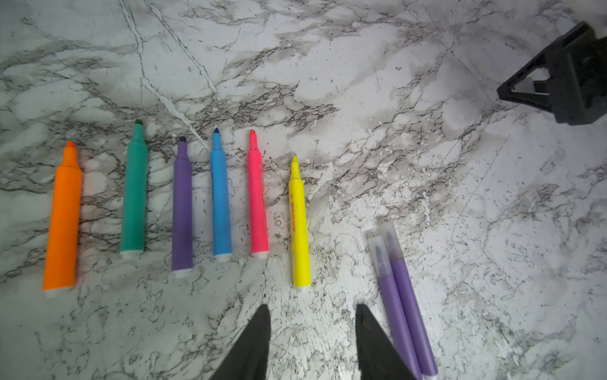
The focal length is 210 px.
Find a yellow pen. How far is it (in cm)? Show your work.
Location: (300, 227)
Edge pixels: (293, 157), (302, 287)
Span in pixels = √((302 − 293)² + (287 − 157)²) = 130 px
True span ≈ 11.7 cm
Distance = focal length × true span ÷ span in pixels = 210 × 11.7 ÷ 130 = 18.9 cm
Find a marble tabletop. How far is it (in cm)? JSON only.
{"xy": [427, 98], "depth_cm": 28.1}
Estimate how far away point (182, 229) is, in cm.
18.2
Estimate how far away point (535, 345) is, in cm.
21.6
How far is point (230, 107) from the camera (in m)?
0.233
